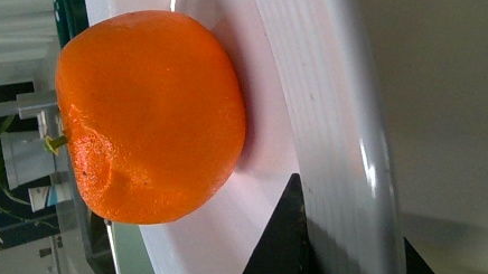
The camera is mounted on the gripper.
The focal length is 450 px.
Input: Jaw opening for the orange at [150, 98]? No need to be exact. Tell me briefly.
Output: A grasp on the orange at [150, 98] requires a jaw opening of about 5 centimetres.
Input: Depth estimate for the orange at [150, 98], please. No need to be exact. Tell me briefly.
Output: The distance from the camera to the orange at [150, 98] is 13 centimetres.
